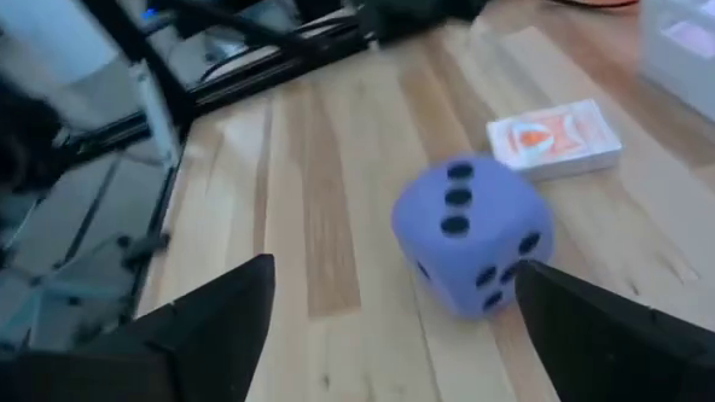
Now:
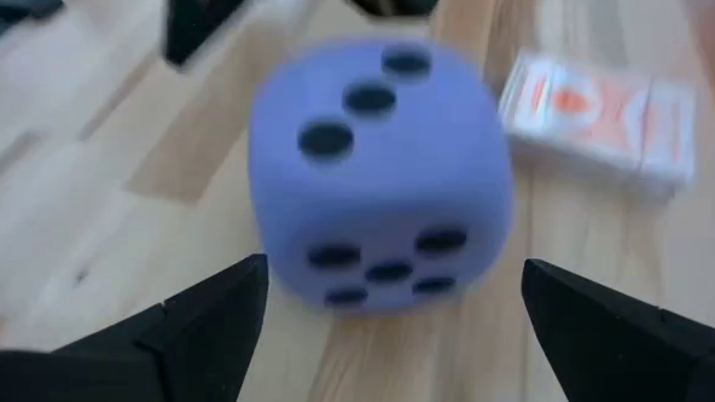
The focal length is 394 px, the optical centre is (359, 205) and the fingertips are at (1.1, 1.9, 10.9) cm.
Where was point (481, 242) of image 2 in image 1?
[546, 234]
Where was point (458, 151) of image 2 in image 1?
[518, 201]
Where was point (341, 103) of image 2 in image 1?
[447, 205]
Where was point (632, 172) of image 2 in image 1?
[589, 158]
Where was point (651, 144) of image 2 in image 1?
[590, 139]
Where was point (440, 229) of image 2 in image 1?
[527, 237]
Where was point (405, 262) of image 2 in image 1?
[516, 262]
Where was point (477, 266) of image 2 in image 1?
[550, 246]
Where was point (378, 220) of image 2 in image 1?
[499, 248]
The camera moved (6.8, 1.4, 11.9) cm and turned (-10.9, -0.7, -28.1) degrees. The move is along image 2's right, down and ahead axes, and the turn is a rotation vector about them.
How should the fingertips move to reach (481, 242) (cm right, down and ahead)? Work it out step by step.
Match in image 1: (546, 234)
Lens distortion: too large to triangulate
Estimated depth ≈ 12.2 cm
Right of the camera = (x - centre x) · depth / focal length = (481 - 359) · 12.2 / 394 = 3.8 cm
Down from the camera = (y - centre y) · depth / focal length = (242 - 205) · 12.2 / 394 = 1.1 cm
From the fingertips = (right, down, depth) - fingertips = (3.8, 1.1, 12.2) - (1.1, 1.9, 10.9) = (2.7, -0.8, 1.3) cm
Between the fingers? maybe
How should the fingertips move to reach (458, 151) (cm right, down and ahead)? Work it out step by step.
Match in image 1: (518, 201)
Lens distortion: small
With the camera's turn undone = (518, 201) rotated by (10.9, 0.7, 28.1) degrees = (525, 206)
Disparity in x = 525 - 458 = 67 px
Pixels from centre = 525 - 359 = 166 px
Depth = (focal length · move right - pixels from centre · move ahead) / disparity = (394 · 6.8 - 166 · 11.9) / 67 = (2679.2 - 1975.4) / 67 = 703.8 / 67 = 10.5 cm
Right of the camera = (x - centre x) · depth / focal length = (458 - 359) · 10.5 / 394 = 2.6 cm
Down from the camera = (y - centre y) · depth / focal length = (151 - 205) · 10.5 / 394 = -1.4 cm
From the fingertips = (right, down, depth) - fingertips = (2.6, -1.4, 10.5) - (1.1, 1.9, 10.9) = (1.5, -3.3, -0.4) cm
Between the fingers? no
